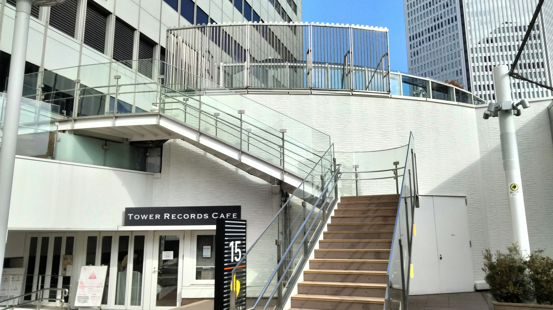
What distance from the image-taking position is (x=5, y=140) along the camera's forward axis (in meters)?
4.86

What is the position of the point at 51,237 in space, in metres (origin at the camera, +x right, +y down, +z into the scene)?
(-5.88, 2.16, 10.56)

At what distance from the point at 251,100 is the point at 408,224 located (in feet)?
16.7

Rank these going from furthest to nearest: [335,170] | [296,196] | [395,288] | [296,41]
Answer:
1. [296,41]
2. [335,170]
3. [296,196]
4. [395,288]

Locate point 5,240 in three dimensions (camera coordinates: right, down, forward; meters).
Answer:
(-3.23, 1.02, 4.82)

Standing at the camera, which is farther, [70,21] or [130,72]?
[70,21]

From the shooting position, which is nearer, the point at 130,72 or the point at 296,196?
the point at 296,196

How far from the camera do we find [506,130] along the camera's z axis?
7.79 m

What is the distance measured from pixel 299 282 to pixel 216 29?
8.12 m

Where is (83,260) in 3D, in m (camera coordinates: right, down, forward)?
(-4.83, 2.65, 10.13)

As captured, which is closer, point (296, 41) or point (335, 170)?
point (335, 170)

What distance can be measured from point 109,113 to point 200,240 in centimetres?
363

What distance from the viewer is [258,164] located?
8.81 metres

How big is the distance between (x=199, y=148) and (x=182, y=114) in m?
1.63

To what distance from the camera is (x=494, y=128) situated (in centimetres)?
1080

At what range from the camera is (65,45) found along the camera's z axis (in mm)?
11000

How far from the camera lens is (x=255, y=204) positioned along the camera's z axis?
9914 millimetres

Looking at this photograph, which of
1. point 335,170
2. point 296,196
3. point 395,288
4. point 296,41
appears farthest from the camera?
point 296,41

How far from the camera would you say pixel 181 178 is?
10359 millimetres

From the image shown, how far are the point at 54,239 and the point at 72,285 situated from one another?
54.4 inches

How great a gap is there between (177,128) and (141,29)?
22.1 feet

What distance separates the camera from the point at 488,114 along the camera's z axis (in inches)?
317

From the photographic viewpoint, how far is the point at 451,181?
10523mm
